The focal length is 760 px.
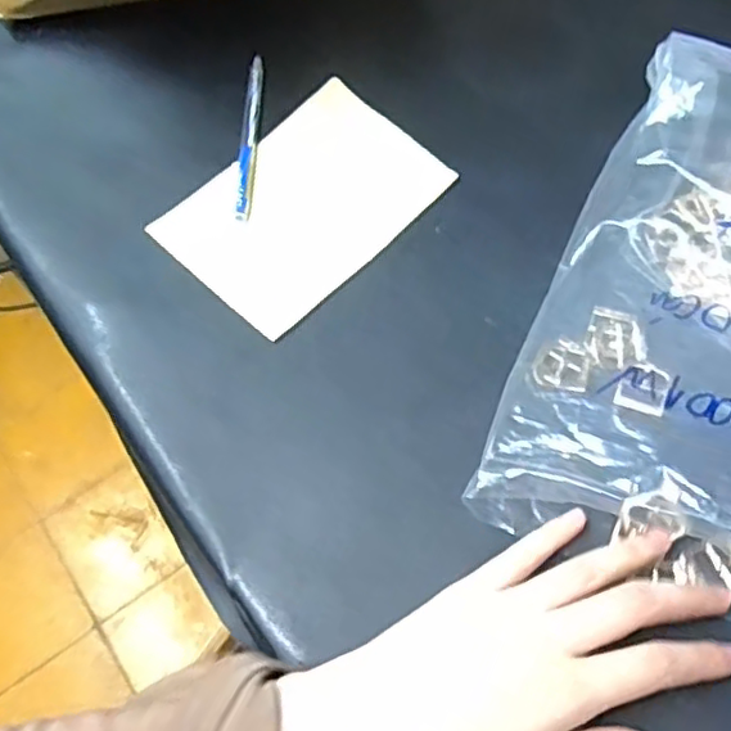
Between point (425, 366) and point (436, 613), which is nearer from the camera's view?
point (436, 613)

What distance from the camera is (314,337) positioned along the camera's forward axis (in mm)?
410

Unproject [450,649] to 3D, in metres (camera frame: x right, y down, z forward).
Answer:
(0.034, 0.114, 0.300)

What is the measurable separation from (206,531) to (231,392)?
0.237ft

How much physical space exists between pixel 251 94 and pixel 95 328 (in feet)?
0.59

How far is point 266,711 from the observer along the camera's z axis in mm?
281

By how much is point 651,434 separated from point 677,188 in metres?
0.15

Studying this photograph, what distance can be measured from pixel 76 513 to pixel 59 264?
73.0cm

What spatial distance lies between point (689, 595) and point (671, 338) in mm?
119

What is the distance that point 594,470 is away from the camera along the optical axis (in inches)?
12.71

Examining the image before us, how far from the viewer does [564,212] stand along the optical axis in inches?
16.46

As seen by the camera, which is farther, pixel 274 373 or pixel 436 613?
pixel 274 373

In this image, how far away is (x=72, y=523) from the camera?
108.3 cm

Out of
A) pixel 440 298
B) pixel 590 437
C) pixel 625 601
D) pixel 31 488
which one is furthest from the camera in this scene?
pixel 31 488

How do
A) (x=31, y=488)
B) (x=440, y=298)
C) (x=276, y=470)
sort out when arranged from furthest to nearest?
(x=31, y=488)
(x=440, y=298)
(x=276, y=470)

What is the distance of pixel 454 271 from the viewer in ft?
1.37

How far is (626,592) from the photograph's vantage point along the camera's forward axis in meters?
0.30

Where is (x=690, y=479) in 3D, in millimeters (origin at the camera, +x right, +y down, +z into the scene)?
(134, 47, 306)

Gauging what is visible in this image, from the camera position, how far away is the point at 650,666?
0.28 metres

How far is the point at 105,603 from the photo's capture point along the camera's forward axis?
1.02 m

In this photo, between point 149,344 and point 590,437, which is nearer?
point 590,437

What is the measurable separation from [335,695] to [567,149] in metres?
0.32

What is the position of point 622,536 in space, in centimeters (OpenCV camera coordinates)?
(11.5, 7.6, 33.3)
